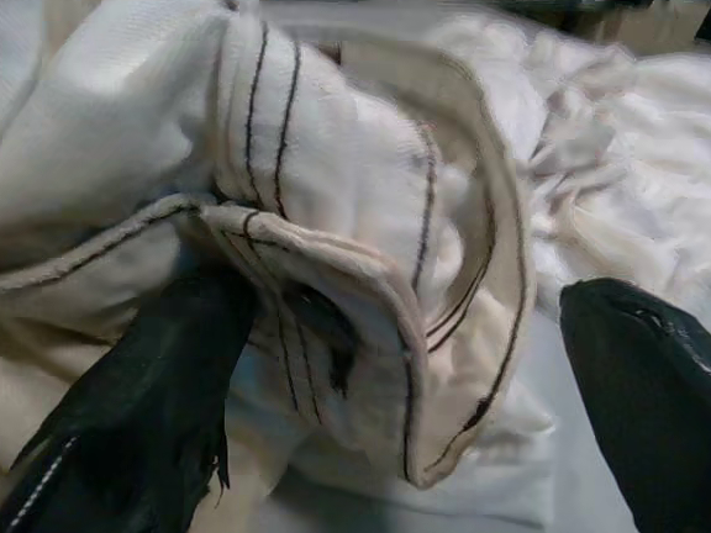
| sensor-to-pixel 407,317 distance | 8 cm. |
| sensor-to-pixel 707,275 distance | 27 cm. |
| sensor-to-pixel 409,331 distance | 8 cm. |
